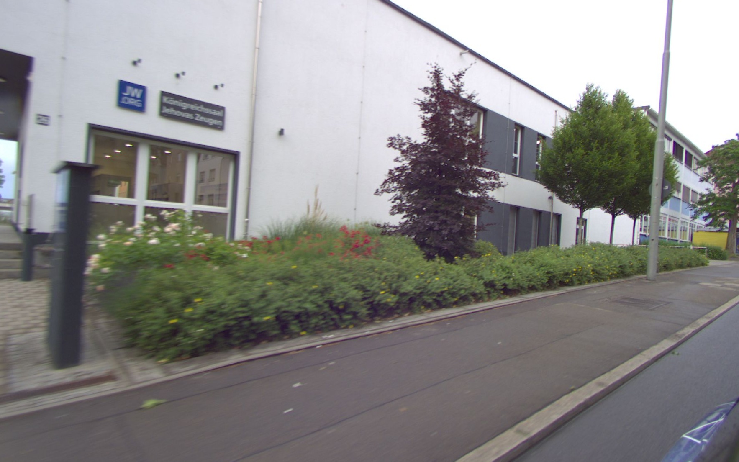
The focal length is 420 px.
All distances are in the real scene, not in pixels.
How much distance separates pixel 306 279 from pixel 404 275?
5.96 ft

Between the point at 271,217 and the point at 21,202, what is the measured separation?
5725mm

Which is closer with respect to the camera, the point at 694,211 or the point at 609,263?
the point at 609,263

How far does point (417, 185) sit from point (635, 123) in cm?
1389

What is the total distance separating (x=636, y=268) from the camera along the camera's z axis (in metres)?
13.3

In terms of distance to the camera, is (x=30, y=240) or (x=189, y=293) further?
(x=30, y=240)

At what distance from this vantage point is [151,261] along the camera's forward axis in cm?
580

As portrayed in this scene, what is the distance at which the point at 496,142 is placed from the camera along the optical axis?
20199 mm

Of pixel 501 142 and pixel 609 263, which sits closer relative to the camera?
pixel 609 263

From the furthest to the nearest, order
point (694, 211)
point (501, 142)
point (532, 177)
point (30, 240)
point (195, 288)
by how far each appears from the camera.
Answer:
1. point (694, 211)
2. point (532, 177)
3. point (501, 142)
4. point (30, 240)
5. point (195, 288)

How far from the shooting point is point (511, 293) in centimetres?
858

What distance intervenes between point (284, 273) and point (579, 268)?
8.22 meters

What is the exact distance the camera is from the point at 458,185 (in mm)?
11685

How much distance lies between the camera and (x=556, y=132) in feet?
62.2

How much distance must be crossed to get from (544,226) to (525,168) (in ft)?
12.4

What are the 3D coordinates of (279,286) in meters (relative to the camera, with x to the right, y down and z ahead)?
(-1.14, 0.67, 5.25)

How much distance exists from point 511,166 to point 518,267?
1327 cm

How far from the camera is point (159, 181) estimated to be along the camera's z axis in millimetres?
18943

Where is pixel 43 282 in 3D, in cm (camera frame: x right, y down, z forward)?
(-597, 90, 750)

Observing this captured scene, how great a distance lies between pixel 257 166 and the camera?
11895 millimetres

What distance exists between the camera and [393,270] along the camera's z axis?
7.03 metres

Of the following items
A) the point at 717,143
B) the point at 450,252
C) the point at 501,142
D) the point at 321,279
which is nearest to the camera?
the point at 321,279

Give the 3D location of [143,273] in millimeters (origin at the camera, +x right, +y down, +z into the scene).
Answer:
(-3080, 550, 5616)
